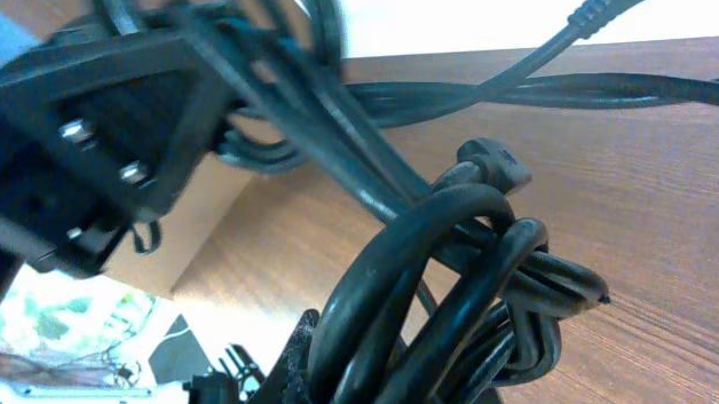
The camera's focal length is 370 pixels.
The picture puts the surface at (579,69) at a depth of 23 inches.
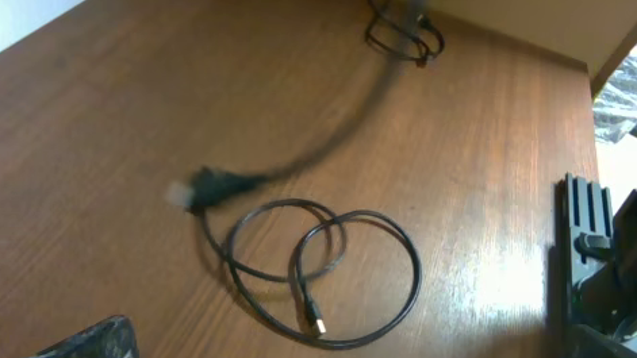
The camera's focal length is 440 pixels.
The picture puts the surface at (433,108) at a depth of 25 inches.
